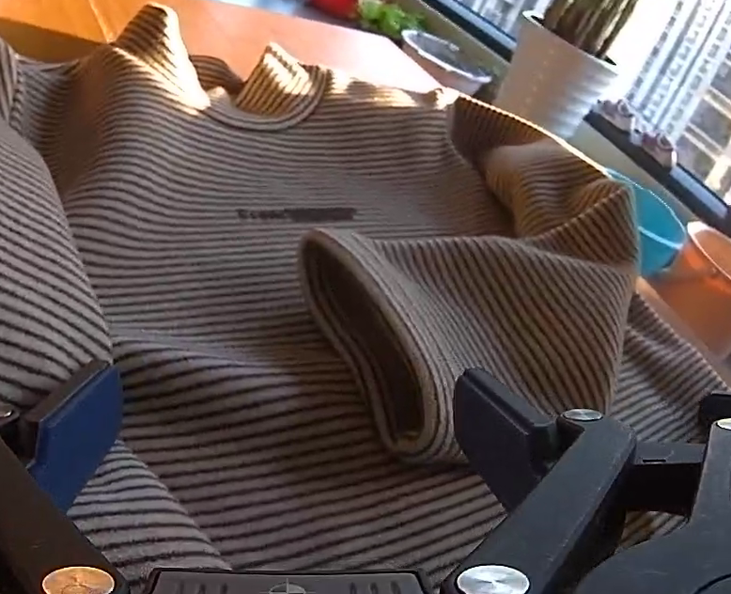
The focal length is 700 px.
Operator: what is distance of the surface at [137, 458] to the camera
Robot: Looks like 15.9 cm.
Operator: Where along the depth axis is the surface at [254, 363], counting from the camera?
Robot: Depth: 19.2 cm.
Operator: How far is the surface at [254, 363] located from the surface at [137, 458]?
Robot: roughly 4.5 cm
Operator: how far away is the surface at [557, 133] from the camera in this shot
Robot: I'd say 196.0 cm.
